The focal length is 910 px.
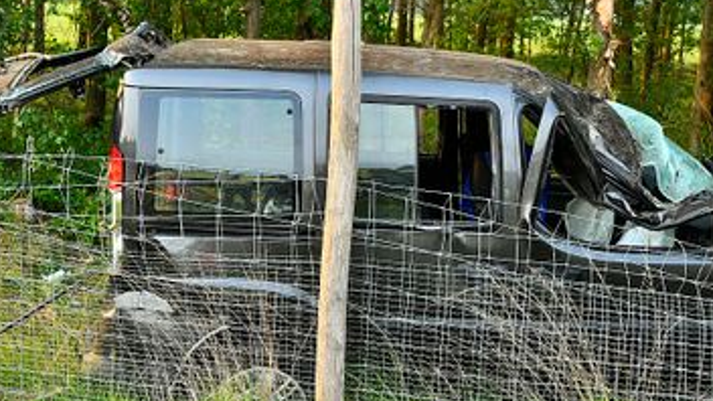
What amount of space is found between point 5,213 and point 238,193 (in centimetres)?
120

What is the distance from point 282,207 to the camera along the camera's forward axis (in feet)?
13.2

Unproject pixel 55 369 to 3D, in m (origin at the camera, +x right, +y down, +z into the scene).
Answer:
(-1.33, 0.74, 4.27)

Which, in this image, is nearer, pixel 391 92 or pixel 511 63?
pixel 391 92

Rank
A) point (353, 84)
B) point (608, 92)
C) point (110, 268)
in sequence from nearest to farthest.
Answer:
point (353, 84)
point (110, 268)
point (608, 92)

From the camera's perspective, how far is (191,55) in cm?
433

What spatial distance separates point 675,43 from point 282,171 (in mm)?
14837

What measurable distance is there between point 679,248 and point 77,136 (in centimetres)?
593

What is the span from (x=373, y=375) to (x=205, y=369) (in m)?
0.74

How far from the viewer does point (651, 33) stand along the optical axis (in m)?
16.5

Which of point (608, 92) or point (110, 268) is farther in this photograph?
point (608, 92)

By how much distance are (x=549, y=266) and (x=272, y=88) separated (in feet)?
4.76

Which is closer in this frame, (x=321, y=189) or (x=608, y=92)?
(x=321, y=189)

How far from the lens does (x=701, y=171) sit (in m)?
5.11

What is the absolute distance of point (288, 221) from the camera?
4012 millimetres

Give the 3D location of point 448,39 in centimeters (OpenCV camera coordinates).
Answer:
(181, -317, 1757)

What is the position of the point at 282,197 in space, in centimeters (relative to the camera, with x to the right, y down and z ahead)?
(-32, -2, 402)

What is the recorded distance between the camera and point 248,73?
4.06 m

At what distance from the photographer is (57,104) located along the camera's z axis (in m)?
11.0

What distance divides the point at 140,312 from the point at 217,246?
18.0 inches

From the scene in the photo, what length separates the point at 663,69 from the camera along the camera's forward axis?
16970 millimetres

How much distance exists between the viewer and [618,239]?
4175mm

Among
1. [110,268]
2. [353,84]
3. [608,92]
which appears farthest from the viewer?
[608,92]
